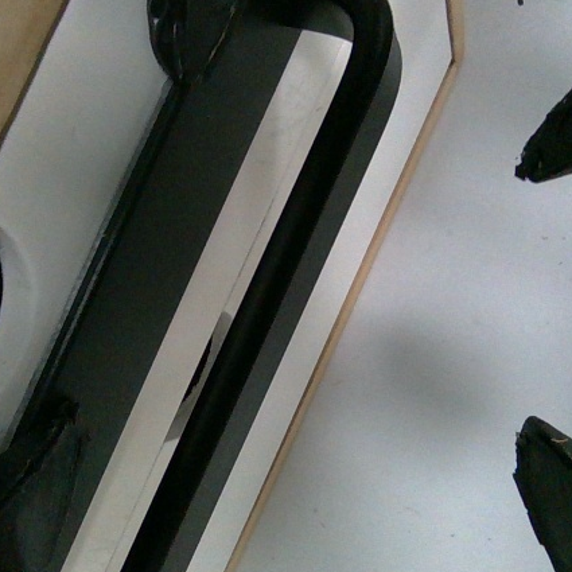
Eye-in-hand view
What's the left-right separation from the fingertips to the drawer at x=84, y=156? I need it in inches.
1.3in to the left to line up with the drawer at x=84, y=156.
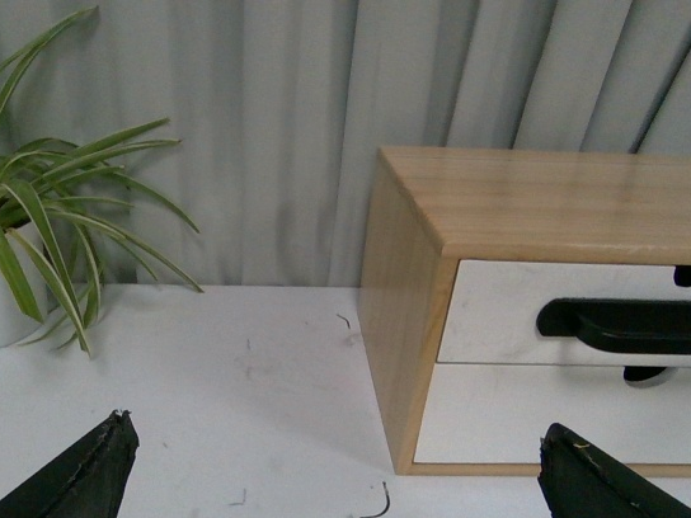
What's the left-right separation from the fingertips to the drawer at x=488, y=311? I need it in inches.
5.0in to the right to line up with the drawer at x=488, y=311.
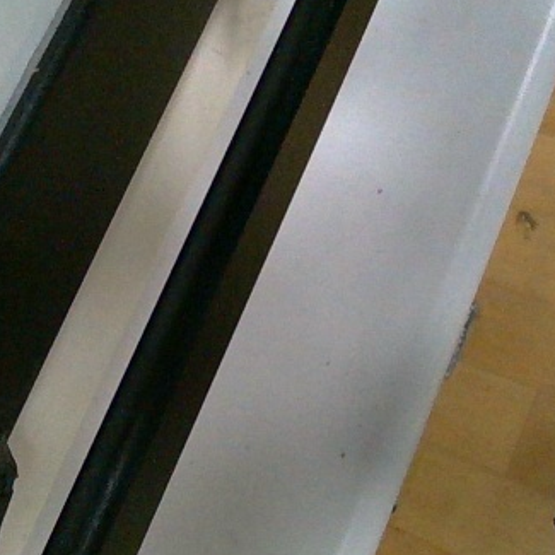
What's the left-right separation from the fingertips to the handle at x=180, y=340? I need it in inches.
0.5in to the left to line up with the handle at x=180, y=340.
